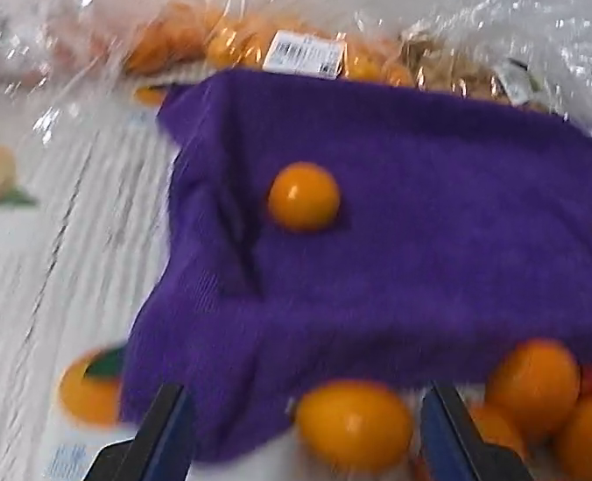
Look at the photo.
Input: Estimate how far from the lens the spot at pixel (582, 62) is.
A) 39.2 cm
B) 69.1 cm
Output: A
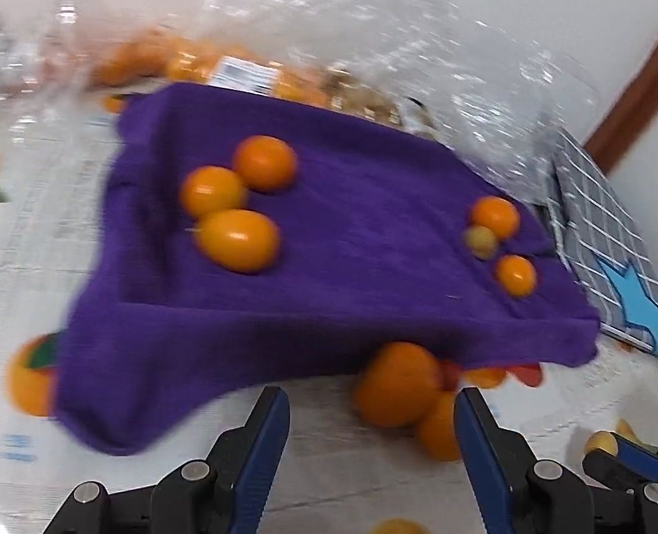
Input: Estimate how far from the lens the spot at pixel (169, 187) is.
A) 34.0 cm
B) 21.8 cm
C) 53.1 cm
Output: B
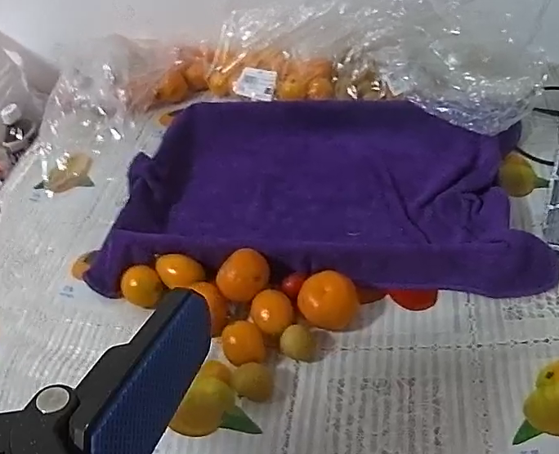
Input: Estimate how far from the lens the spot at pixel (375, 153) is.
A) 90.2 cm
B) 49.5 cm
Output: B
